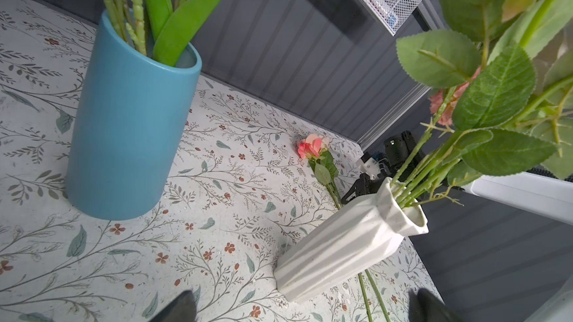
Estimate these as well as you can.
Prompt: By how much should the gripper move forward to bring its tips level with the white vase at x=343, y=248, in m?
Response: It's 0.148 m.

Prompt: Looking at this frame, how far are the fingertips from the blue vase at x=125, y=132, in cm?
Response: Approximately 20.7 cm.

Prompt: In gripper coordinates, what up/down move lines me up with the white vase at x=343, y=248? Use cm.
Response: It's 11.2 cm down in the gripper's frame.

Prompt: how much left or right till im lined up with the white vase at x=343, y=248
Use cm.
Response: 5.2 cm right, approximately.

